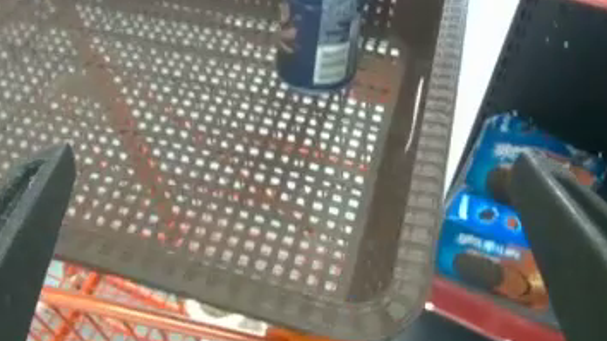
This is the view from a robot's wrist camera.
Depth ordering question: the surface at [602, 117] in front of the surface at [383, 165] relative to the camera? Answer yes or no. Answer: no
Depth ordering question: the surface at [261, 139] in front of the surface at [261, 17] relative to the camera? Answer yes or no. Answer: yes
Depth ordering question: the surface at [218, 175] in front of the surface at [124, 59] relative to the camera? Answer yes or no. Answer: yes
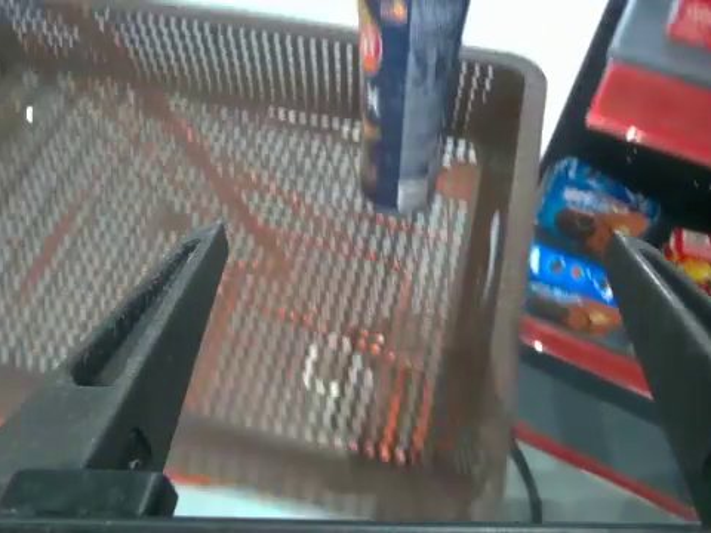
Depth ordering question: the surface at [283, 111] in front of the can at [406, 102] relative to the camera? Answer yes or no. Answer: no
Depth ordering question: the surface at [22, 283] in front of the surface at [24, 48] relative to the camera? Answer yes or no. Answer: yes
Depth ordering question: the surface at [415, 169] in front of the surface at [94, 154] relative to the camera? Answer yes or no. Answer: yes
